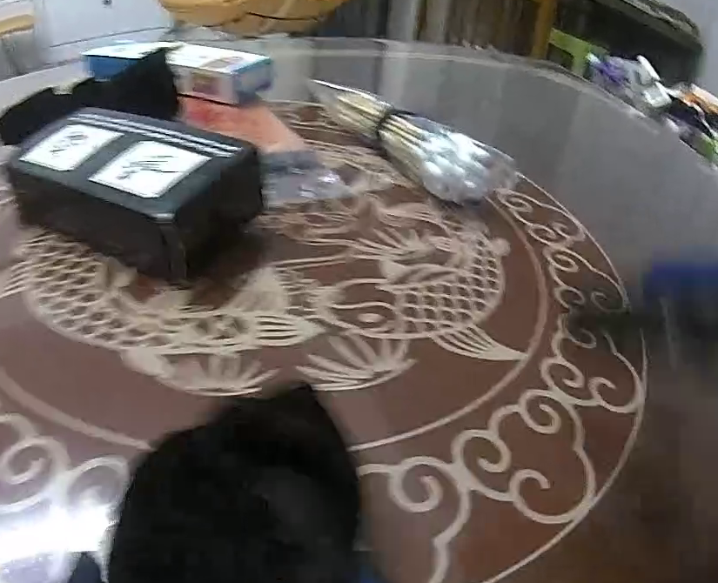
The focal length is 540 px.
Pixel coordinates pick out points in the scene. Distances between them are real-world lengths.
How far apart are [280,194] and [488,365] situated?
0.12 meters

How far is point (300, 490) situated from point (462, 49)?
2.211ft

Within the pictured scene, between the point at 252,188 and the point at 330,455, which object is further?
the point at 252,188

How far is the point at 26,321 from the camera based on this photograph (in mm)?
163

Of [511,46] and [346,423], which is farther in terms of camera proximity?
[511,46]

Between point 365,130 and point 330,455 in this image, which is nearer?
point 330,455

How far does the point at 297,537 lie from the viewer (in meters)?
0.10

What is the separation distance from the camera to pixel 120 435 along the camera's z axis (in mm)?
135

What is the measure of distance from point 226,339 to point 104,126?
0.389ft

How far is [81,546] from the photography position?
4.20 inches

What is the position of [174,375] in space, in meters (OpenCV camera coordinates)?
(-0.056, 0.025, 0.156)

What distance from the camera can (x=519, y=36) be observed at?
2054 mm

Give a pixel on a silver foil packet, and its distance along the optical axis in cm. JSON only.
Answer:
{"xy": [295, 174], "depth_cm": 26.0}

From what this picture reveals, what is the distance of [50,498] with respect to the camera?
0.12 meters

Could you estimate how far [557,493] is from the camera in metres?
0.15

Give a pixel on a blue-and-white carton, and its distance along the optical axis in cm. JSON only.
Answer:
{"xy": [218, 65], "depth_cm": 30.7}

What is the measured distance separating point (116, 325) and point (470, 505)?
0.418 ft

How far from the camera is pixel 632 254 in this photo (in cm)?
28.9

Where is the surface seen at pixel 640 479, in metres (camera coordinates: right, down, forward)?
(0.102, 0.056, 0.162)
